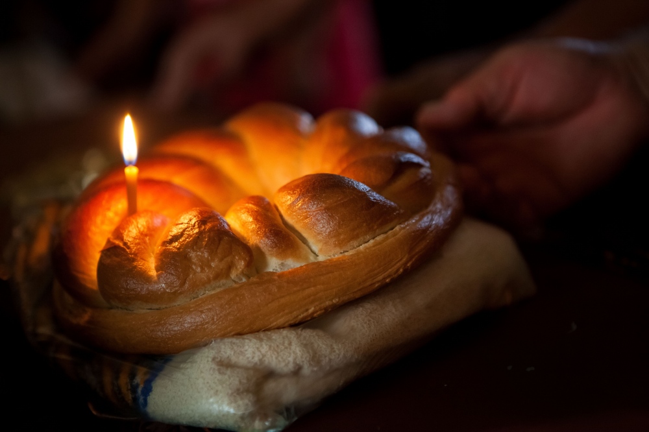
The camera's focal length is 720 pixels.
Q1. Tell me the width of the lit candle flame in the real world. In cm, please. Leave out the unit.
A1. 1

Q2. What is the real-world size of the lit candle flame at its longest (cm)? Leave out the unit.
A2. 3

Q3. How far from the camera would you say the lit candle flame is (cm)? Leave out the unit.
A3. 47

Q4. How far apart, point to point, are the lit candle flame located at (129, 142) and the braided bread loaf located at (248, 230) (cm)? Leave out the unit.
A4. 11

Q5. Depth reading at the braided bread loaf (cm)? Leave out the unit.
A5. 43

